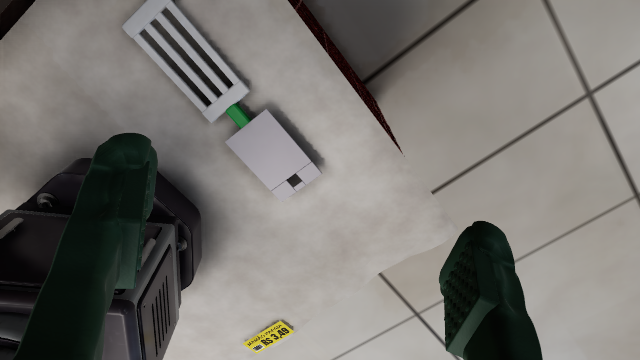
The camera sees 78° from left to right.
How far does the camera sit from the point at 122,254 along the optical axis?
0.308 feet

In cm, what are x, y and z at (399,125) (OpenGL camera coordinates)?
(24.9, 17.1, -124.1)

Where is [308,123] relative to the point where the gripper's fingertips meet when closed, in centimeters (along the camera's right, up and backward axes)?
(-1.1, 8.3, -36.7)

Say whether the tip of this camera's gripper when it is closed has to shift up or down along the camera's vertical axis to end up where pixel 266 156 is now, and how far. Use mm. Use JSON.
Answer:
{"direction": "up", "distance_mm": 42}

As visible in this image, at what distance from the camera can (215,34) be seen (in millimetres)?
452

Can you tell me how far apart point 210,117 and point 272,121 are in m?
0.08

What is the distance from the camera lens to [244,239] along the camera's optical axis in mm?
582

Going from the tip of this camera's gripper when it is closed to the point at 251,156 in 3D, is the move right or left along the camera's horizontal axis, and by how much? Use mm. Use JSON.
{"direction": "left", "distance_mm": 84}

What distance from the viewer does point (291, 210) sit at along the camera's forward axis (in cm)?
56.0

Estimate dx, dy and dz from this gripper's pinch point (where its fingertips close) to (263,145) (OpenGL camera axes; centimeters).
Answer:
(-6.8, 5.5, -36.3)

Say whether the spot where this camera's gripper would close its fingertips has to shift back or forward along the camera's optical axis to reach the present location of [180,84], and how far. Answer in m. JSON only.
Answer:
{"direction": "forward", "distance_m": 0.334}

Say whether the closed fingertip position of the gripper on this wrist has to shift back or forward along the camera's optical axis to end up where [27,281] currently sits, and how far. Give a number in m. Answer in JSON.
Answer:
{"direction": "forward", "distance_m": 0.232}

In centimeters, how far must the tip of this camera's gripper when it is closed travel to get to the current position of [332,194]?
41.5

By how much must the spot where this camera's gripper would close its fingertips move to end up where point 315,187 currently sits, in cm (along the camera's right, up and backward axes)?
(-0.3, 0.2, -40.9)

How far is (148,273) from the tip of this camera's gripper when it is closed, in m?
0.33

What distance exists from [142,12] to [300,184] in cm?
26.8

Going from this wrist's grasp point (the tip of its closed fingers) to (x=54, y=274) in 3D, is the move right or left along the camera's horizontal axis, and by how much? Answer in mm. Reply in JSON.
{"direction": "left", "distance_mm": 46}

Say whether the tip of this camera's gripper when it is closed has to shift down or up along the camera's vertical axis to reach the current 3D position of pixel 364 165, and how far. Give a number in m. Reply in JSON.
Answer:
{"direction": "up", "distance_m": 0.031}

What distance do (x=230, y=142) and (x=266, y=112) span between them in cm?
6.1

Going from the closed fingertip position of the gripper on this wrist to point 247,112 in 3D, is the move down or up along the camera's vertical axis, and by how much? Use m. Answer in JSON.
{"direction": "up", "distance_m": 0.096}
